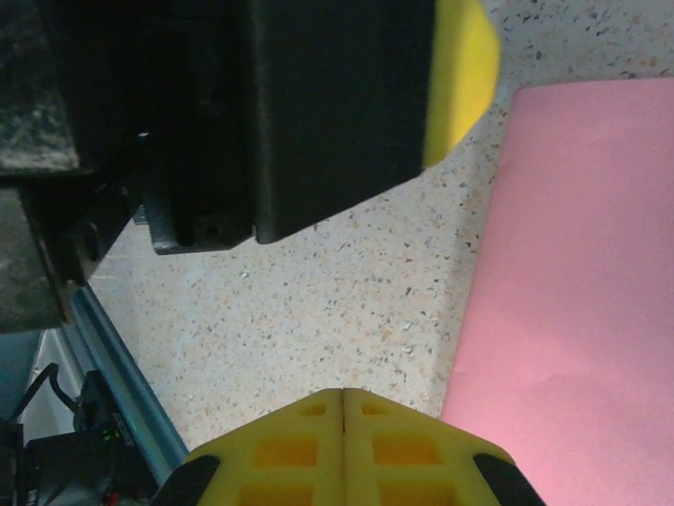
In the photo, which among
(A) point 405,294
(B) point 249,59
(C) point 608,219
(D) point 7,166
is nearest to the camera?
(D) point 7,166

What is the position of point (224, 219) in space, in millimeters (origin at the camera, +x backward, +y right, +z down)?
(-85, -24, -8)

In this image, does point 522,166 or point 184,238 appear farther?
point 522,166

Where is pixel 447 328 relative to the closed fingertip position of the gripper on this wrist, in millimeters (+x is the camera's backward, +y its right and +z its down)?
(-86, 46, -4)

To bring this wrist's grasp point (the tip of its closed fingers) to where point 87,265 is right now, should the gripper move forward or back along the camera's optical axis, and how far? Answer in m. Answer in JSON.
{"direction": "back", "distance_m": 0.032}

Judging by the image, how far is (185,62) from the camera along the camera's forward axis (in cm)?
7.1

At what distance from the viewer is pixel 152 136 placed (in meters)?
0.076

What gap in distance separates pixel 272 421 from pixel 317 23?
0.069m

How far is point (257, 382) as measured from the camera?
26.0 centimetres

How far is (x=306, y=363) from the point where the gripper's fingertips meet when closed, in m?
0.143

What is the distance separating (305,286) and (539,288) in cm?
12.8

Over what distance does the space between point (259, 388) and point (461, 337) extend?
0.458 ft

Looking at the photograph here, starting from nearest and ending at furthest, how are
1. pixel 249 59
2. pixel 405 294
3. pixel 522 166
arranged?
1. pixel 249 59
2. pixel 522 166
3. pixel 405 294

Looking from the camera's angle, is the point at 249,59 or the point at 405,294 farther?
the point at 405,294

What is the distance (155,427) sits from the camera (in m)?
0.340

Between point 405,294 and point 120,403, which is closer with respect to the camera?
point 405,294

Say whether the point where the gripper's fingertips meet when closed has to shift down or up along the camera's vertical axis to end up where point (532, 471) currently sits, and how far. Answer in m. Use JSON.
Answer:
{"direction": "down", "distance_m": 0.044}

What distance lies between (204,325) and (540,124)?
25.3cm

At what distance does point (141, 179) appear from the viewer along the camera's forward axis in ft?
0.257

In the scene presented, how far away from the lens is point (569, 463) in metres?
0.143

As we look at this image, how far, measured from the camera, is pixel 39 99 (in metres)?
0.045

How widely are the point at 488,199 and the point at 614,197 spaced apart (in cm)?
4.6

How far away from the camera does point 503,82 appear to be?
17.5 cm

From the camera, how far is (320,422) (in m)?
0.075

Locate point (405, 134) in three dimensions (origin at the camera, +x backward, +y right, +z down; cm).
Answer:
(-7.9, 1.3, -2.4)

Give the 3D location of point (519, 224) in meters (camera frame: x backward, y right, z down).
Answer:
(-0.164, 0.072, -0.013)

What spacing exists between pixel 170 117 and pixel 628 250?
0.479 feet
